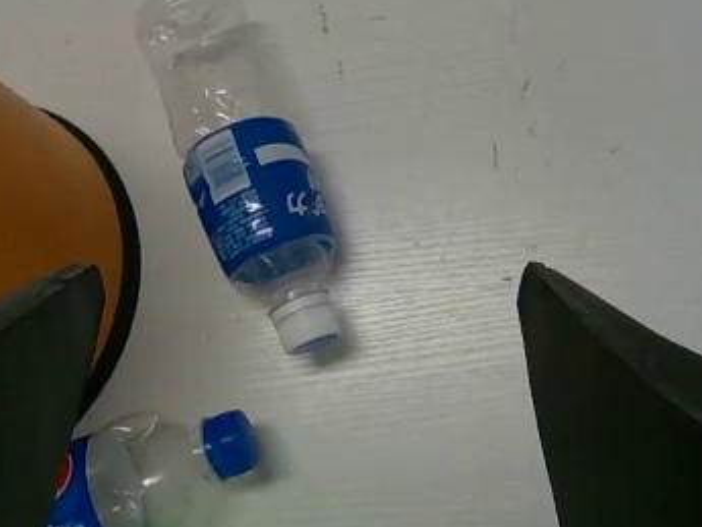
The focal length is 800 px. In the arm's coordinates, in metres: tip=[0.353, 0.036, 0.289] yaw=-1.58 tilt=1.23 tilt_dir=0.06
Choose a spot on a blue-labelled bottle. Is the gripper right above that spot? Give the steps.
Blue-labelled bottle: pixel (245, 194)
Where the gripper would land: (434, 405)
Offset right in the picture ≈ -0.085 m
Offset up in the picture ≈ 0.096 m
Picture right, in the arm's axes = (cos(yaw), sin(yaw)) = (cos(-1.58), sin(-1.58)) = (-0.009, -1.000)
Picture up, in the arm's axes = (-sin(yaw), cos(yaw)) = (1.000, -0.009)
Move = offset right × picture right + offset up × picture up = -0.085 × (-0.009, -1.000) + 0.096 × (1.000, -0.009) = (0.097, 0.084) m
Target = tip + move = (0.353, 0.036) + (0.097, 0.084) = (0.450, 0.120) m
Distance to move = √(0.097² + 0.084²) = 0.128 m
Lined up (within 0.02 m)? 0.128 ≥ 0.02, so no
